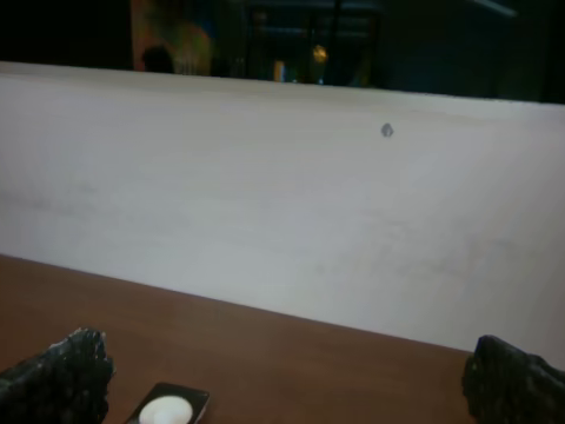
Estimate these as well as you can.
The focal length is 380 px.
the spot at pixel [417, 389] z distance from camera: 51 centimeters
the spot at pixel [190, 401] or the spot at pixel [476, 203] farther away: the spot at pixel [476, 203]
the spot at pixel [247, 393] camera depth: 48 centimeters
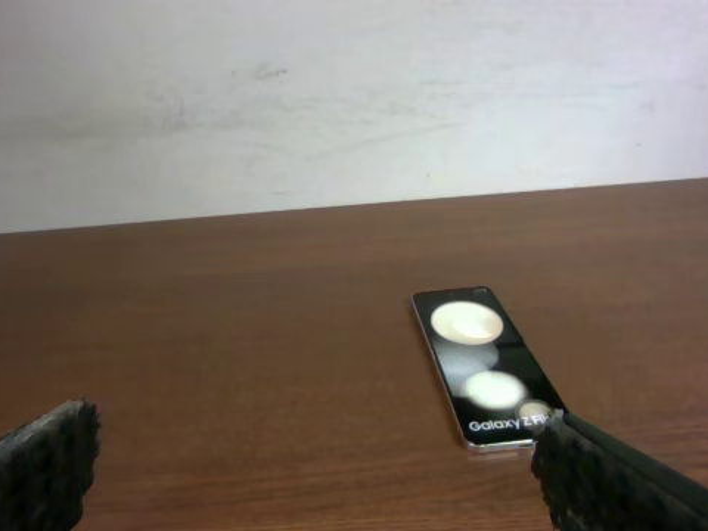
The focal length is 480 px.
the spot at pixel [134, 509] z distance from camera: 27 centimeters
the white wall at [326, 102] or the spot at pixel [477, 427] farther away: the white wall at [326, 102]
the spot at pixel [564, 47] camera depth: 55 centimeters
